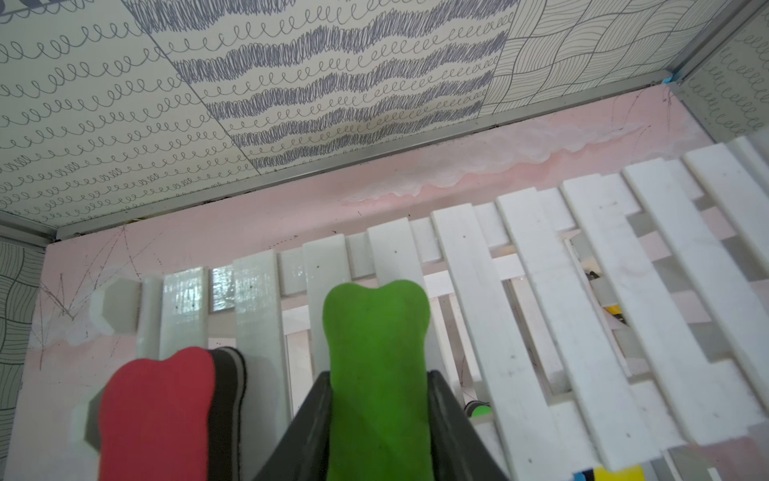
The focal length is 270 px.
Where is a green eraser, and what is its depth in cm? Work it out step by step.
Position in the image: (375, 321)
Endpoints: (331, 382), (426, 380)
Size in pixels = sqrt((426 - 331)^2 + (382 - 380)^2) = 95 px
Physical size: about 3.0 cm
Depth = focal length * physical size / size in pixels = 270 * 3.0 / 95 = 8.5 cm
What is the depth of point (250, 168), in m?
0.47
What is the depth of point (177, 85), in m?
0.32
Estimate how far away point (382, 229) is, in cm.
12.3
